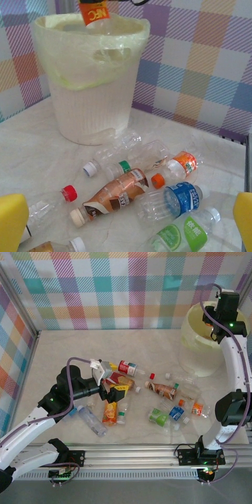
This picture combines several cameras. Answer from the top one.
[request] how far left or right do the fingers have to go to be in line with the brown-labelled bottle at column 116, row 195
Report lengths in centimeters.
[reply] Left 2.4 cm
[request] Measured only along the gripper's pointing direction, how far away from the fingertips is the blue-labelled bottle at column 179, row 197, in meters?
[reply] 0.228 m
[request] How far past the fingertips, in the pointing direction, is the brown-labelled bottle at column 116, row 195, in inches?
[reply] 9.1 in
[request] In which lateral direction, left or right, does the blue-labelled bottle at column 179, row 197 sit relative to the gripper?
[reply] Right
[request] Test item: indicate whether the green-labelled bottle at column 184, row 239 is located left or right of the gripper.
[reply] Right
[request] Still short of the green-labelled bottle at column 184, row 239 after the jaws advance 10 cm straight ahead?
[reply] Yep
